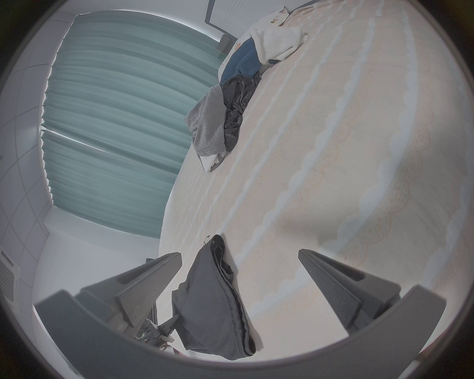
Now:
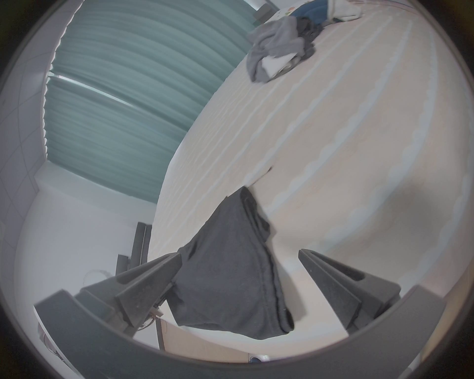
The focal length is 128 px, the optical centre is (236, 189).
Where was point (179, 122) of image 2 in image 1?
[169, 166]
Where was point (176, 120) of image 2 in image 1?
[166, 165]
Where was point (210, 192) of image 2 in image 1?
[180, 268]
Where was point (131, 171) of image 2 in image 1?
[134, 212]
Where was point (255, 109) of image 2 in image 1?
[199, 205]
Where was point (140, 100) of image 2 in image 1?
[130, 152]
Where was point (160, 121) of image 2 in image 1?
[152, 168]
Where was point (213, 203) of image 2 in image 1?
[181, 278]
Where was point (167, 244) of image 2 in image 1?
[165, 292]
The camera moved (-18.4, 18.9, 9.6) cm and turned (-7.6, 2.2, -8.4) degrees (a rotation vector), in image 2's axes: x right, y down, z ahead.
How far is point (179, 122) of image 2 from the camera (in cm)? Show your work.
In image 1: (169, 166)
Lens distortion: too large to triangulate
Depth by eye: about 138.9 cm
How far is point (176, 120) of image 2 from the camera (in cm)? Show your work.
In image 1: (166, 165)
Lens distortion: too large to triangulate
Depth by eye: about 135.7 cm
